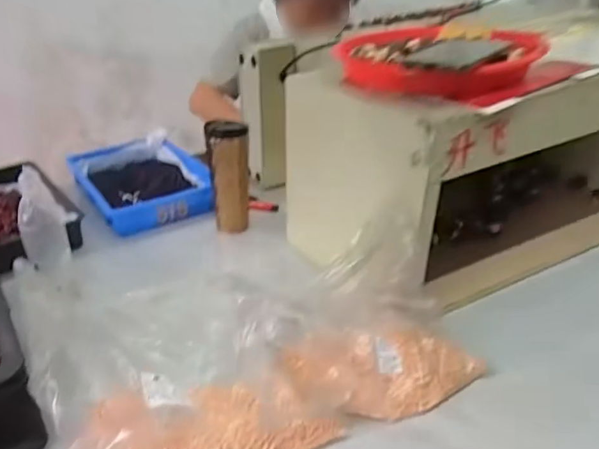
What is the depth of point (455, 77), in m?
0.646
